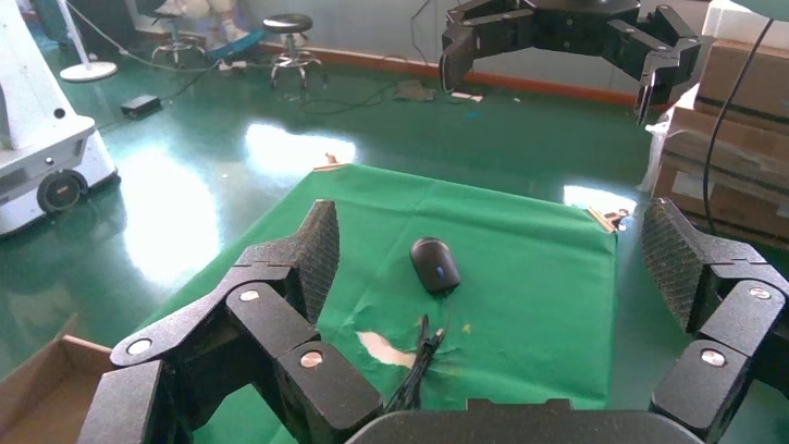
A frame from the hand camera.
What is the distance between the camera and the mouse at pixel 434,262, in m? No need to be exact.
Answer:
0.72 m or so.
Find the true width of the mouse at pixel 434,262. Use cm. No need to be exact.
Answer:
It measures about 6 cm.
